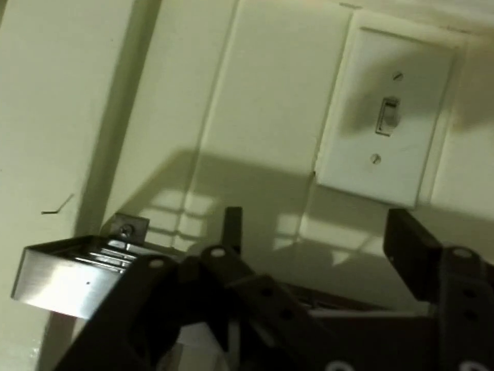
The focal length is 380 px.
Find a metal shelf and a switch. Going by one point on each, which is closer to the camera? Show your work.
Metal shelf: at (57, 281), depth ≈ 17.5 cm
Switch: at (386, 116), depth ≈ 26.3 cm
Comparison: 17.5 < 26.3
Answer: metal shelf
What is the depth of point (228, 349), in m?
0.106
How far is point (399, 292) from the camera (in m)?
0.260
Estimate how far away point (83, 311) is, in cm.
17.6
